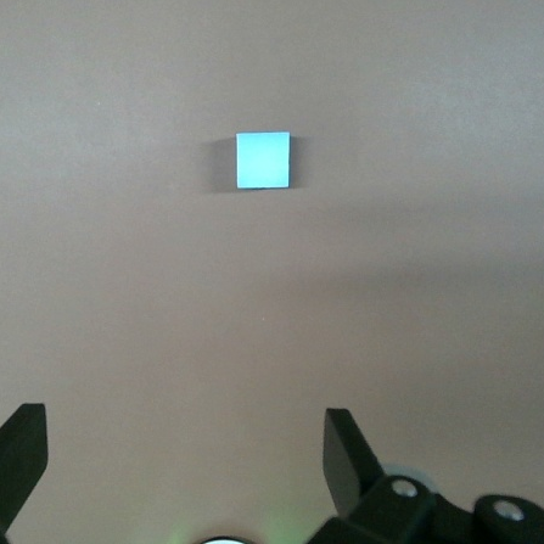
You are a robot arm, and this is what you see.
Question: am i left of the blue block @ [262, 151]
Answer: Yes.

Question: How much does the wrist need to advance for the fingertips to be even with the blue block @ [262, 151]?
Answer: About 38.0cm.

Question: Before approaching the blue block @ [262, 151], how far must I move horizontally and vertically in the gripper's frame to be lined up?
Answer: 6.2cm right and 14.8cm up.

